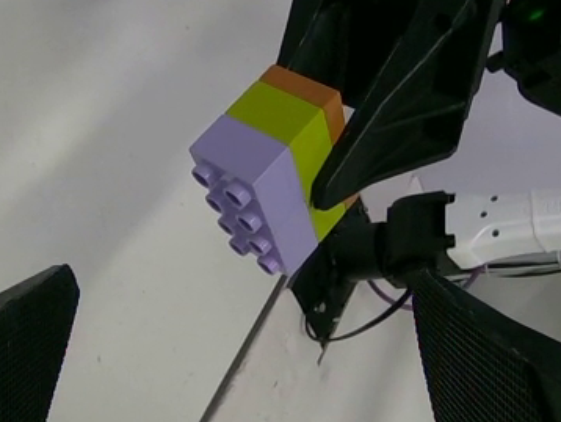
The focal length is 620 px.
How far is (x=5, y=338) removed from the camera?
110 millimetres

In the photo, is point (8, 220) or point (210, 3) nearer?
point (8, 220)

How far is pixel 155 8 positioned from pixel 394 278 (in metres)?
0.348

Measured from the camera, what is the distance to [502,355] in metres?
0.096

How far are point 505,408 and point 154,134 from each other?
1.412 ft

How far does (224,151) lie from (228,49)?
0.417 metres

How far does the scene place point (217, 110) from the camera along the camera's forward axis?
57.0 cm

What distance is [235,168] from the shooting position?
7.97 inches

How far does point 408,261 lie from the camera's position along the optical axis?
1.999 feet

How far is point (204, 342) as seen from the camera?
508 mm

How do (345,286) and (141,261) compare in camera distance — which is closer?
(141,261)

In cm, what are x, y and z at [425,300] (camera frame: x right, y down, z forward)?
(3.3, 2.0, 14.1)

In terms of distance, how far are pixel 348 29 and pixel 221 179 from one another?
0.100m

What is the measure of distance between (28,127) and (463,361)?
352mm

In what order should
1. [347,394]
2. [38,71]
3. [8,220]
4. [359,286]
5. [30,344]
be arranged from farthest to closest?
[359,286], [347,394], [38,71], [8,220], [30,344]

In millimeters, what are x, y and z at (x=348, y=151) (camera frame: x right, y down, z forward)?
(25, -22, 224)

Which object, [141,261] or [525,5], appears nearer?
[525,5]

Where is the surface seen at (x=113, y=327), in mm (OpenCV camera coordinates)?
(-118, 82, 430)

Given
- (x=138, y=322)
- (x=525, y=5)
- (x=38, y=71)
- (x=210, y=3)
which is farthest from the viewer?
(x=210, y=3)

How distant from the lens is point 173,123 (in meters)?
0.515

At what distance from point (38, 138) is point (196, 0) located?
0.238m

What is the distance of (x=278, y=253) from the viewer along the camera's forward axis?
0.230 meters

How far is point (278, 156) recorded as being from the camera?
7.96 inches
